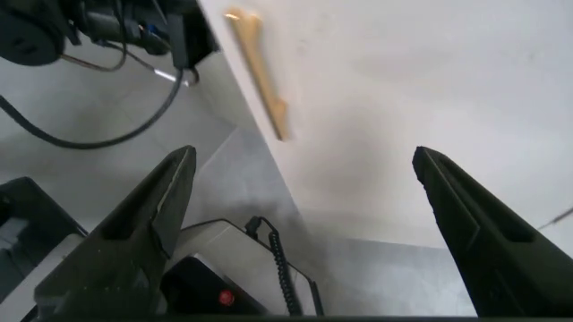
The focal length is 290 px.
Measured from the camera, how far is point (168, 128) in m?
0.853

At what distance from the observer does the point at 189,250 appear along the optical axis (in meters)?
0.704

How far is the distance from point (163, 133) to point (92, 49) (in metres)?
0.278

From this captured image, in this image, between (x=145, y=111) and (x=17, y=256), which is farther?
(x=145, y=111)

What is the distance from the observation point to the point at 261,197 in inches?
35.57

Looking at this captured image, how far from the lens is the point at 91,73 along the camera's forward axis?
0.635m

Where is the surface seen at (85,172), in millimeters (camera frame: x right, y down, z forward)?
(-498, 31, 724)

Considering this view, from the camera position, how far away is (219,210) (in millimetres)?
917

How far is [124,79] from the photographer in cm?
69.0

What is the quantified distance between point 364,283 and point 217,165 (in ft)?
1.916

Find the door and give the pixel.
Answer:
[404,106]

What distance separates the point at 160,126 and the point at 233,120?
0.270 metres

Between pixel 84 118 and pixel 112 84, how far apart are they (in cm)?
9.9

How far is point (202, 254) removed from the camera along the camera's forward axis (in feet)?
2.325

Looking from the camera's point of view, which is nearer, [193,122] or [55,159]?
[55,159]

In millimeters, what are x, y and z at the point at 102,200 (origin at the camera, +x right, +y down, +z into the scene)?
(-500, 112, 795)

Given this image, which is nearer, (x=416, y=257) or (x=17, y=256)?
(x=17, y=256)

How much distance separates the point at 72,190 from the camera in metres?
0.718
